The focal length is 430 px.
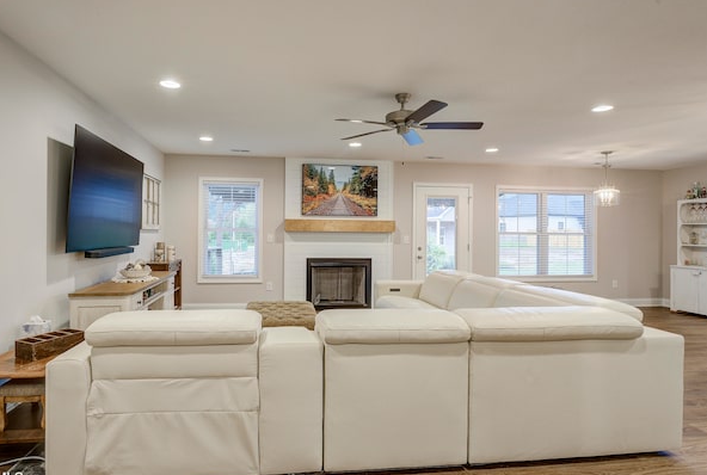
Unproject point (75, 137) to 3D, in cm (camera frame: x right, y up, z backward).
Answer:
(-199, 71, -302)

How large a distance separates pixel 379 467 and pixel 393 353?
53cm

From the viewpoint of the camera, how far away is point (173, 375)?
1.80 meters

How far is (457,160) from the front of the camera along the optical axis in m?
6.63

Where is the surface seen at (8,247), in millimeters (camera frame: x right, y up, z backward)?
(-2065, -61, -2511)

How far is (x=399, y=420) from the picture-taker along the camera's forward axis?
1.95 metres

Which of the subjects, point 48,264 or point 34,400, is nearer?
point 34,400

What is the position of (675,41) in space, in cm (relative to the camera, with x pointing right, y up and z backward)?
(190, 116, -259)

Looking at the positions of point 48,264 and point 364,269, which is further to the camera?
point 364,269

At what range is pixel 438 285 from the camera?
446cm

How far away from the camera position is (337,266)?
21.4 ft

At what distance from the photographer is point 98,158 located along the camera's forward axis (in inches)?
134

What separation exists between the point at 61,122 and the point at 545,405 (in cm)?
367

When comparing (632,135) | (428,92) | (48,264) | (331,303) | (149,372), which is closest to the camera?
(149,372)

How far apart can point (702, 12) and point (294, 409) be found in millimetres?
2839

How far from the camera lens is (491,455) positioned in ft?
6.70

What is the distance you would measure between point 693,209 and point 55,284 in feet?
27.6

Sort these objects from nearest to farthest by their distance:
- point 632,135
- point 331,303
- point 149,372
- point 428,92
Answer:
point 149,372 < point 428,92 < point 632,135 < point 331,303

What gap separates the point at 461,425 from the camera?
2.01 meters

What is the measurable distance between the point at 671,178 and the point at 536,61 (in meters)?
6.02

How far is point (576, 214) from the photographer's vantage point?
7306 millimetres

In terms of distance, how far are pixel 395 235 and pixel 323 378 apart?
495 centimetres

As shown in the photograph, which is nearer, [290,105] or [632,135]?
[290,105]
